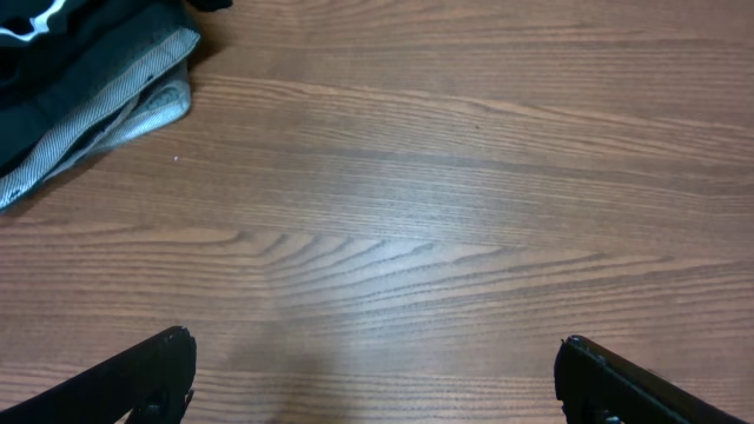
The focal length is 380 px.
What depth does the camera see the dark fabric seen at (x=32, y=116) at?
A) 16.4 centimeters B) 28.2 centimeters
Answer:
B
Is the dark fabric seen at (x=32, y=116) found on the right side of the jaws from the camera's view?
A) No B) Yes
Answer:
A
